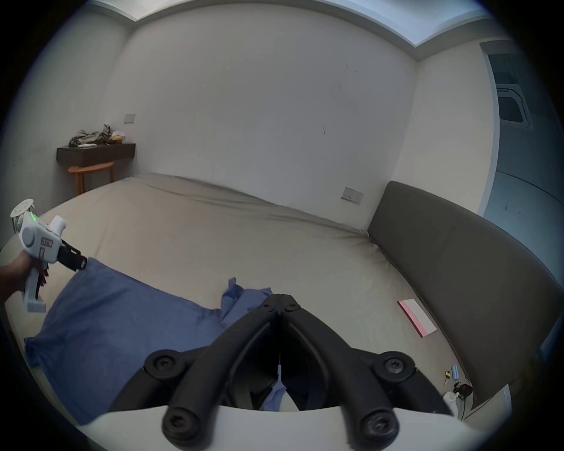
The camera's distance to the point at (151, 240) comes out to 19.0 inches.
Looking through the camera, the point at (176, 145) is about 42.7 inches away.
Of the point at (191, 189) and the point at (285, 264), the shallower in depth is the point at (285, 264).
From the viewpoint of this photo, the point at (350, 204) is 50.1 inches away.
